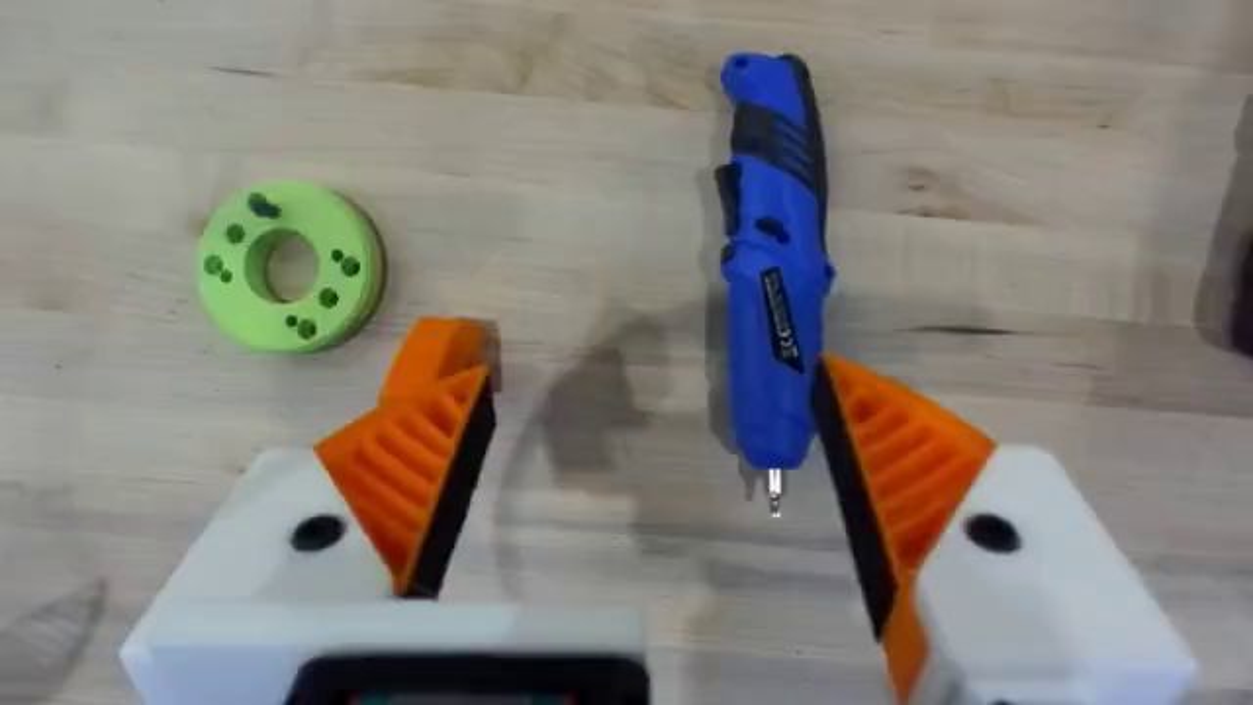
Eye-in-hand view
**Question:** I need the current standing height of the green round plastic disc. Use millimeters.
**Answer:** 24 millimetres.

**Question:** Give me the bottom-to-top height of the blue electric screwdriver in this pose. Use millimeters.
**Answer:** 45 millimetres.

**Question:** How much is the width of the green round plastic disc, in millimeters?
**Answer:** 92 millimetres.

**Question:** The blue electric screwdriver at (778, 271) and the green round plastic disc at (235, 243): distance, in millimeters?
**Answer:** 274 millimetres.

